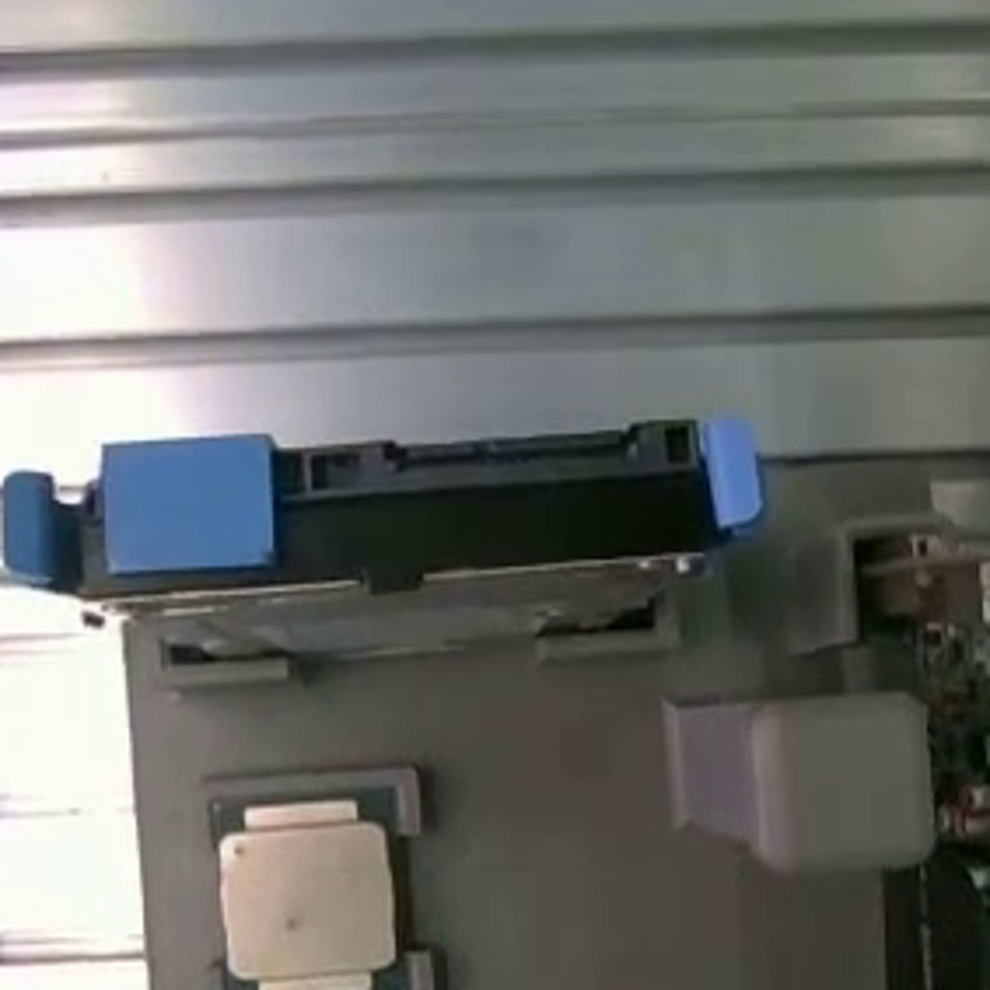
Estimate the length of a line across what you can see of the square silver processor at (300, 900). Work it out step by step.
Actual span ≈ 4.3 cm
Opposite edges: (221, 906), (392, 895)
Span in the image = √((392 - 221)² + (906 - 895)²) = 171 px
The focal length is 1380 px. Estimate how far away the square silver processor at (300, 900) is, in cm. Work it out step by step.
Distance = focal length · actual span / span in the image = 1380 · 4.3 / 171 = 34.7 cm
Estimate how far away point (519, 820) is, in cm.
36.3
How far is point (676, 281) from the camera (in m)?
0.38
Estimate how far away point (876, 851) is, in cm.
22.8
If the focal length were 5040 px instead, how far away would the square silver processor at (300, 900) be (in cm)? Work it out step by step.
Distance = focal length · actual span / span in the image = 5040 · 4.3 / 171 = 126.7 cm
